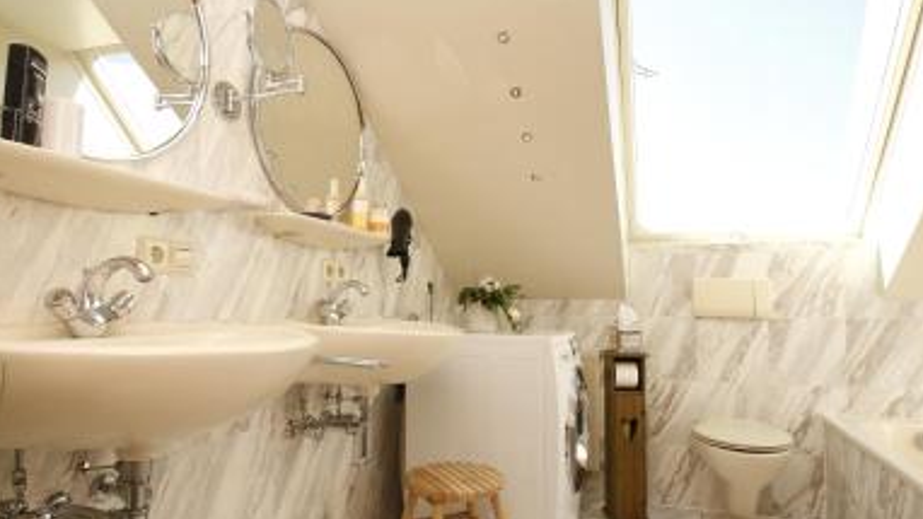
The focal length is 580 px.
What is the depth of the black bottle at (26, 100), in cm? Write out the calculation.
Endpoints: (28, 44), (19, 142)
Physical size ≈ 17.8 cm
Apparent size = sqrt((28 - 19)^2 + (142 - 44)^2) = 98 px
Depth = focal length * physical size / apparent size = 580 * 17.8 / 98 = 105.3 cm
